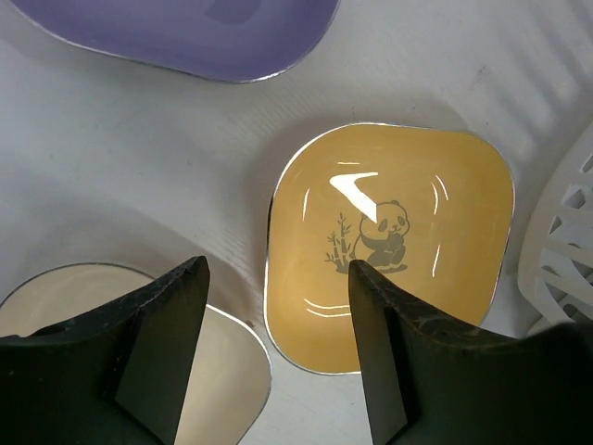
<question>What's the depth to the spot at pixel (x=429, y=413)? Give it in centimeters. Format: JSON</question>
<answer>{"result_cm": 6.5}</answer>
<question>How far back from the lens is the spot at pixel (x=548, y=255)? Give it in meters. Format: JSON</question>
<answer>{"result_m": 0.229}</answer>
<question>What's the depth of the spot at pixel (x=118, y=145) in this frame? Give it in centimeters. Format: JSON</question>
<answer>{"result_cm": 18.4}</answer>
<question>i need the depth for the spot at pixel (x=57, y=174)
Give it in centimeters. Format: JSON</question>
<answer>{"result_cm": 18.2}</answer>
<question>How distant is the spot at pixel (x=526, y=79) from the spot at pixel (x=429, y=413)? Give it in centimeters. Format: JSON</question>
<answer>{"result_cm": 23.4}</answer>
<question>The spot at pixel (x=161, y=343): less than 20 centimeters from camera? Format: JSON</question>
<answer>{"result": true}</answer>
